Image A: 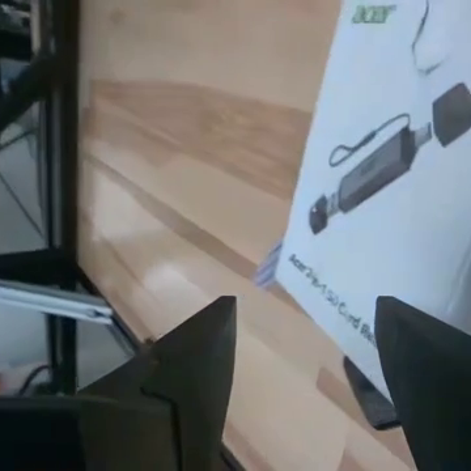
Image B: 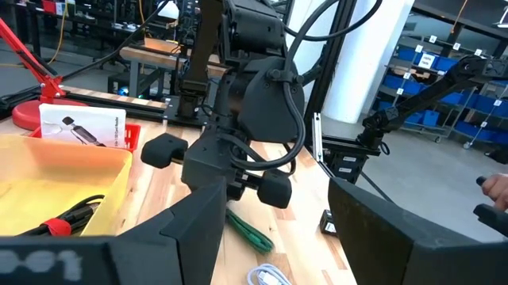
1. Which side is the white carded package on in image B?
left
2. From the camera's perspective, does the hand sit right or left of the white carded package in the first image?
left
